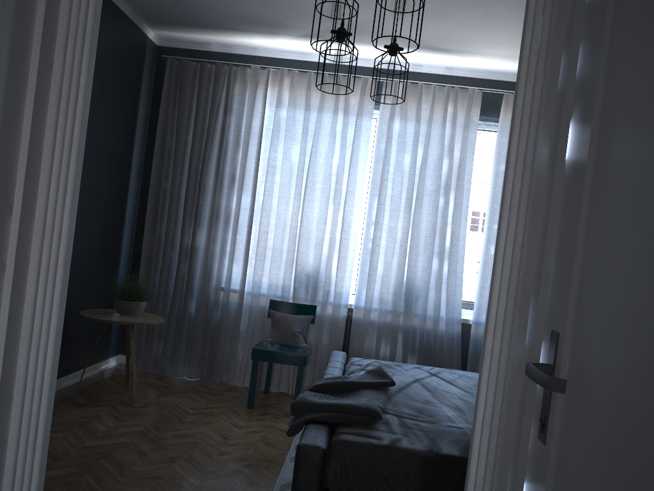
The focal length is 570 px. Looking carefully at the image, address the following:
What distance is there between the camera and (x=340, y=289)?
483cm

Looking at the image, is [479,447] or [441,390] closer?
[479,447]

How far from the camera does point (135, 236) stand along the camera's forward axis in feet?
17.2

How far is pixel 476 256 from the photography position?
205 inches

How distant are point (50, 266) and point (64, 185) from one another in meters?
0.19

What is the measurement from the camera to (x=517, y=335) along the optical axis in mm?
1188

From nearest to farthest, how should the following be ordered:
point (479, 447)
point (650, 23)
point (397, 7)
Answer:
1. point (650, 23)
2. point (479, 447)
3. point (397, 7)

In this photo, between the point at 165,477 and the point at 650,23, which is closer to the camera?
the point at 650,23

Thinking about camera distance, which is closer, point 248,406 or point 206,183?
point 248,406

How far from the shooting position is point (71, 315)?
428cm

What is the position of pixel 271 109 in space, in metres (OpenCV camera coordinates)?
(-0.48, -1.26, 4.92)

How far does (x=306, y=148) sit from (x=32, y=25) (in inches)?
146

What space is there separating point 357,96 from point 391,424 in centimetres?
325

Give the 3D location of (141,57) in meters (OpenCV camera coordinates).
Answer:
(-1.61, -1.71, 4.92)

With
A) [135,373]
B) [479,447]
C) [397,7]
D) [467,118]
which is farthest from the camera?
[467,118]

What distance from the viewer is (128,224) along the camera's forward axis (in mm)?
5065

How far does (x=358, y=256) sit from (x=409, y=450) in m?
3.21

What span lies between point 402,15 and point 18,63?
5.69 ft

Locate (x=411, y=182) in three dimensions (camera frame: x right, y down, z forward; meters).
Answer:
(0.72, -0.61, 4.79)

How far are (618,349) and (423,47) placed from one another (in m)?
4.21

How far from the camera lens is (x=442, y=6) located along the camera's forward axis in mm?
3828

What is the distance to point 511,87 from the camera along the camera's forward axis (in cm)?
499

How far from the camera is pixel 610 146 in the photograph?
94cm
